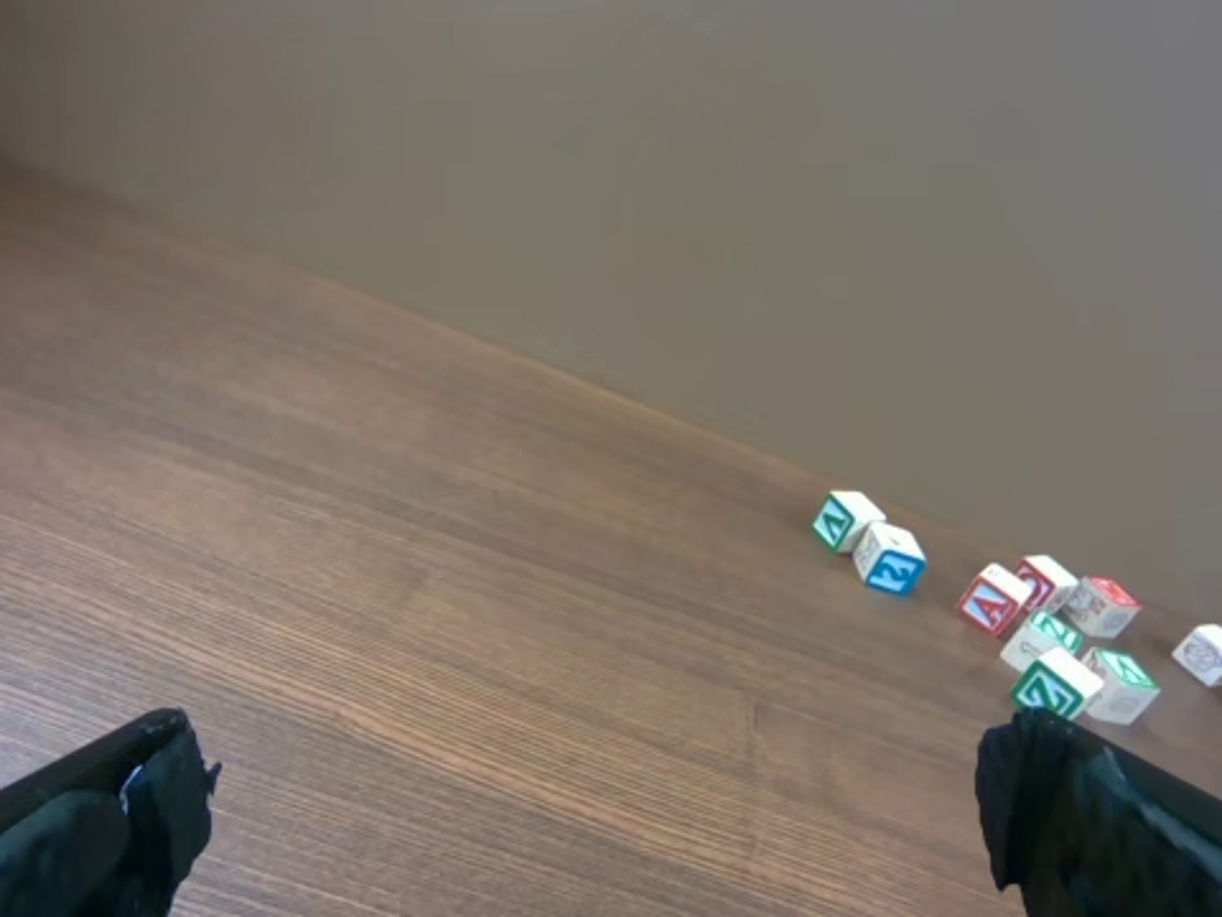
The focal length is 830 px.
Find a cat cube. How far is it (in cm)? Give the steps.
Pixel: (889, 559)
Edge pixels: (859, 546), (921, 571)
Apparent size = sqrt((921 - 859)**2 + (571 - 546)**2) = 67 px
True size ~ 4.0 cm
Distance = focal length * true size / apparent size = 830 * 4.0 / 67 = 49.6 cm
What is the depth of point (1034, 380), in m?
0.589
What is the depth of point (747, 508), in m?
0.545
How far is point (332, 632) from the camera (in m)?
0.331
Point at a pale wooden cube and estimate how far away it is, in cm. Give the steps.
Pixel: (1126, 696)
Edge pixels: (1118, 653), (1125, 724)
Apparent size = sqrt((1125 - 1118)**2 + (724 - 653)**2) = 71 px
True size ~ 4.1 cm
Distance = focal length * true size / apparent size = 830 * 4.1 / 71 = 47.9 cm
